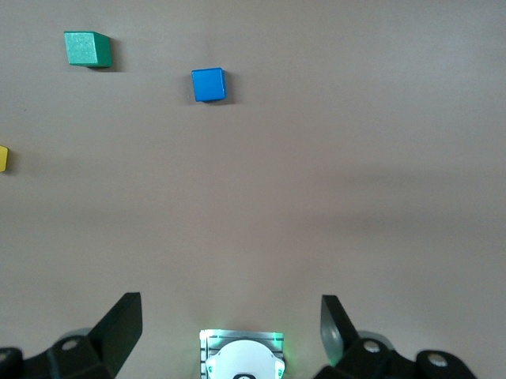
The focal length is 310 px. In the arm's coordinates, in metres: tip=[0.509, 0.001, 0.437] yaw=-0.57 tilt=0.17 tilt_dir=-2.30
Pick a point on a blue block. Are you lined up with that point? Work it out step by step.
Blue block: pixel (209, 88)
Spot straight below the gripper: (252, 158)
Error right in the picture: about -0.067 m
Error up in the picture: about 0.125 m
Picture right, in the arm's axes = (cos(yaw), sin(yaw)) = (cos(-0.57), sin(-0.57)) = (0.842, -0.540)
Picture up, in the arm's axes = (-sin(yaw), cos(yaw)) = (0.540, 0.842)
Move = error right * picture right + error up * picture up = -0.067 * (0.842, -0.540) + 0.125 * (0.540, 0.842) = (0.011, 0.141) m
New position = tip + move = (0.509, 0.001) + (0.011, 0.141) = (0.520, 0.142) m
Length of the move = sqrt(0.011^2 + 0.141^2) = 0.141 m
Lined up (within 0.02 m)? 0.141 >= 0.02, so no
